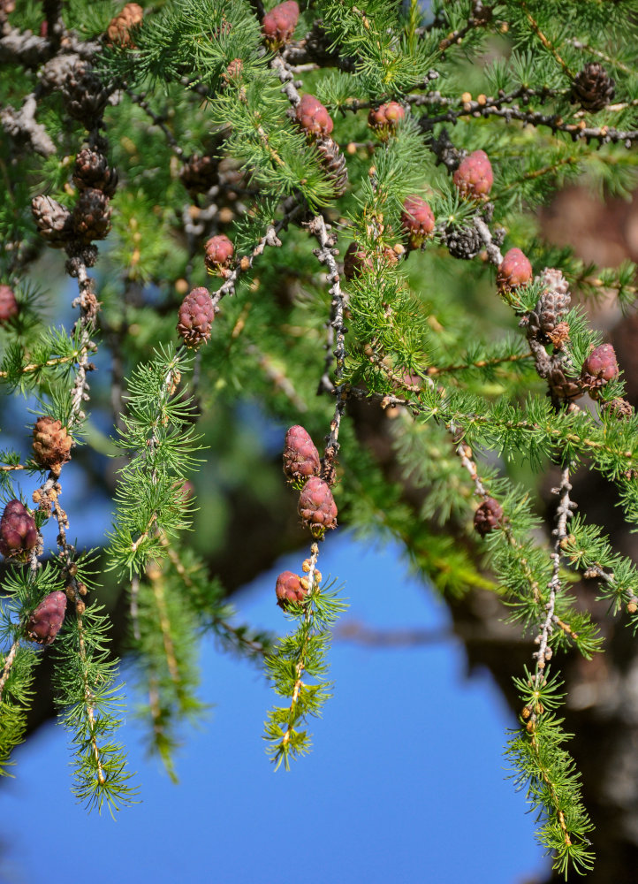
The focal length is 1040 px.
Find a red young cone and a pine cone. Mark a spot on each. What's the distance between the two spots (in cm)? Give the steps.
Red young cone: pixel (195, 317), depth ≈ 43.6 cm
Pine cone: pixel (550, 304), depth ≈ 44.1 cm
Difference across the image ≈ 15.0 cm
Depth difference = 44.1 - 43.6 = 0.5 cm
Total distance = sqrt(difference across the image^2 + depth difference^2) = sqrt(15.0^2 + 0.5^2) = 15.0 cm
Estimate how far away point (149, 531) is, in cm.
41.9
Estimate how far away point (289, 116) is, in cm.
46.1
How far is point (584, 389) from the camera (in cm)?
43.5
